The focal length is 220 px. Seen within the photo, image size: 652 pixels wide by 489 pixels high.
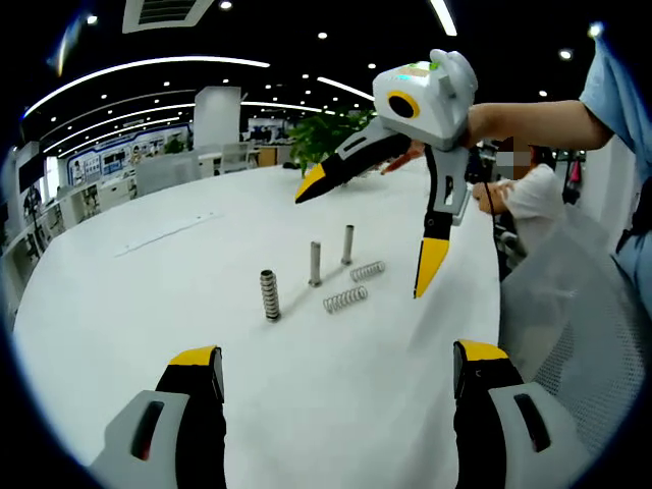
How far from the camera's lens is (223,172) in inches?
101.05

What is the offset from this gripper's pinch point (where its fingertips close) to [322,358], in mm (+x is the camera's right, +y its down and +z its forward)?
(-15, 42, 64)

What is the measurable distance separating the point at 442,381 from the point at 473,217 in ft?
2.06

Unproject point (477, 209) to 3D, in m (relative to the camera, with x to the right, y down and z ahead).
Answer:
(0.572, -0.155, 0.723)

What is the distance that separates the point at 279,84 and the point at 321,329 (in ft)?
20.95

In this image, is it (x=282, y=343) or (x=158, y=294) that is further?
(x=158, y=294)

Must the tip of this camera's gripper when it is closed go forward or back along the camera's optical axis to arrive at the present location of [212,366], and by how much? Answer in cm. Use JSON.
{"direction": "back", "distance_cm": 4.0}

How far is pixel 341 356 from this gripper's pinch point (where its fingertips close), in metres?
0.08

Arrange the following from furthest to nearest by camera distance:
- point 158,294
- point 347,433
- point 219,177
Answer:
point 219,177 > point 158,294 > point 347,433

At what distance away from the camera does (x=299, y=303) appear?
0.797 ft

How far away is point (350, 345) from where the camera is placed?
0.19 m

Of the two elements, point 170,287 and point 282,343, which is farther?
point 170,287

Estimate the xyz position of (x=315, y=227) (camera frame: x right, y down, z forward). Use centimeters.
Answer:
(-3.9, -4.1, 43.5)

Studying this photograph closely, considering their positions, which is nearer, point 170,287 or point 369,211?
point 170,287

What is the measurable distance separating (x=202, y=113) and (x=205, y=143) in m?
0.80

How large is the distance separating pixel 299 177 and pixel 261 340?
810mm

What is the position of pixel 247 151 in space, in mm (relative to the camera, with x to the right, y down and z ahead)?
(-1299, -1436, 2799)

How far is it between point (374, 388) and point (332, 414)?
4.2 centimetres

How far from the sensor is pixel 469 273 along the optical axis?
0.32 metres

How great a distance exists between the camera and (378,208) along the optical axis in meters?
0.58

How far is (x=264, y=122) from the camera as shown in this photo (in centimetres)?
518.1

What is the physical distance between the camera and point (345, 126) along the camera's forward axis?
601mm

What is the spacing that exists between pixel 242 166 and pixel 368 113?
272.4cm

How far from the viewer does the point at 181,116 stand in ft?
13.72

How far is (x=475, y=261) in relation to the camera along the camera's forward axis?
0.35 m

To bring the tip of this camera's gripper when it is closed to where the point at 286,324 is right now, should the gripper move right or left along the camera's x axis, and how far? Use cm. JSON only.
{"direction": "left", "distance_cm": 5.3}

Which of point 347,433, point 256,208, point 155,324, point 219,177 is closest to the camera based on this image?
point 347,433
